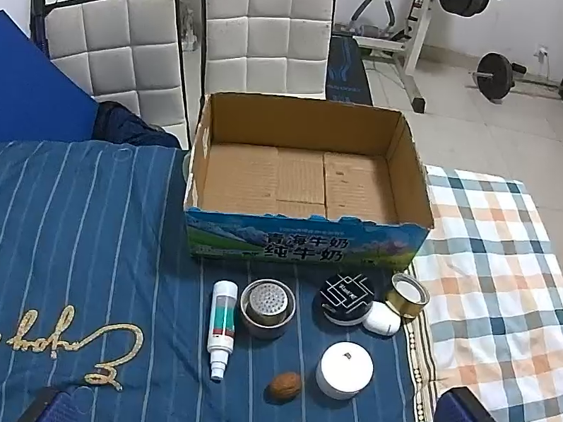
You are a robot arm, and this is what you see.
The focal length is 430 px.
If I drag the walnut straight toward the gold tape roll, which way does it move in the image, left or right?
right

If the image were displayed upside down on a monitor, which of the walnut or the gold tape roll would a viewer see further down the screen?
the gold tape roll

To switch this shot from landscape to portrait, suppose you rotate it a quarter turn to the right, clockwise. Would the walnut then sit below or above the gold tape roll?
above

